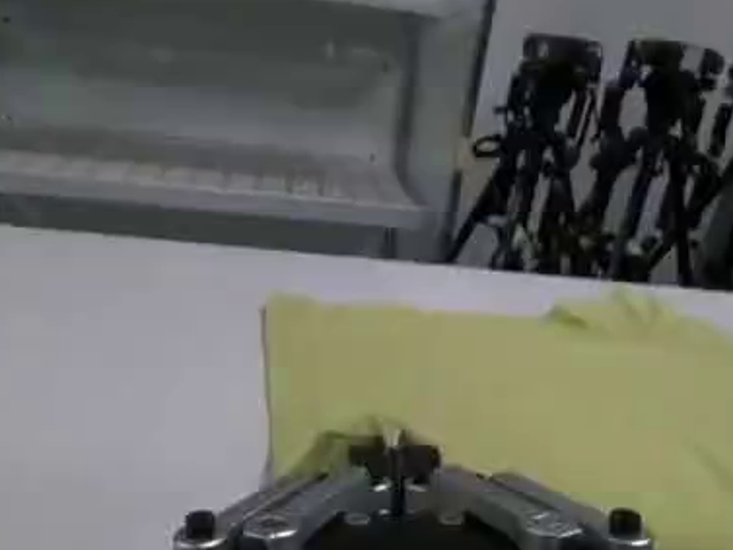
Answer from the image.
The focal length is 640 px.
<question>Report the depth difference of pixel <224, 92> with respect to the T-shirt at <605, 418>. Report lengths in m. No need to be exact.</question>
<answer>Approximately 0.9 m</answer>
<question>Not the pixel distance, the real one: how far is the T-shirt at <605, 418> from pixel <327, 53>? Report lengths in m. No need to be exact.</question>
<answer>Approximately 1.1 m</answer>
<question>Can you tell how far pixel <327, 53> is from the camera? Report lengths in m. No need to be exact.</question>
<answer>Approximately 1.4 m</answer>
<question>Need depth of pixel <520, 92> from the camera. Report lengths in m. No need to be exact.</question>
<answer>Approximately 1.4 m</answer>
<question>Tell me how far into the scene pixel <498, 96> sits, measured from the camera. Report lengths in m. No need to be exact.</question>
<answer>Approximately 1.6 m</answer>
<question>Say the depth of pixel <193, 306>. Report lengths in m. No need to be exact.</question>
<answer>Approximately 0.5 m</answer>
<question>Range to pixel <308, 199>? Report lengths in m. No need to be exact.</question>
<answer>Approximately 1.1 m</answer>
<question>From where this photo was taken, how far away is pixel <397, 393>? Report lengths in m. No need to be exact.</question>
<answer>Approximately 0.5 m</answer>
